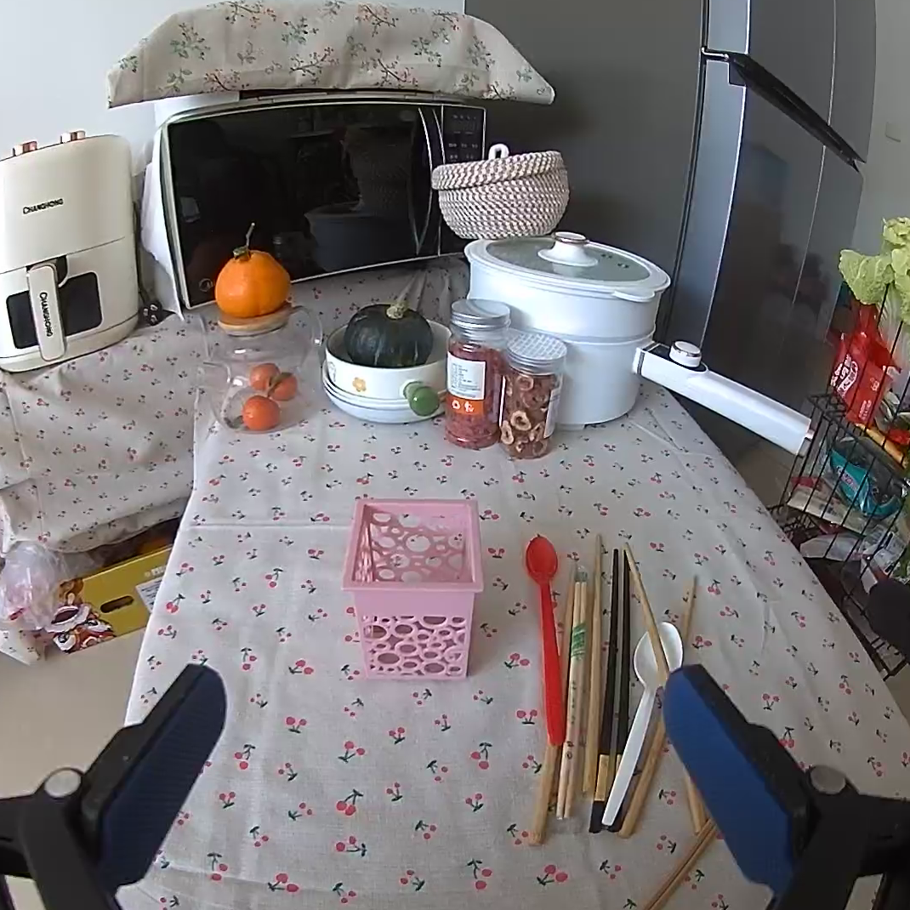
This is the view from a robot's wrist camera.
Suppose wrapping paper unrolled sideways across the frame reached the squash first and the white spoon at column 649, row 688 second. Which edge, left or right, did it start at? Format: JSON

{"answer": "left"}

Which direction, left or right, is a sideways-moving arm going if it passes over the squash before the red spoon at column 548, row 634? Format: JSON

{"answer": "right"}

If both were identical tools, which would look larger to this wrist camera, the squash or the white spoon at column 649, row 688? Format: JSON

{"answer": "the white spoon"}

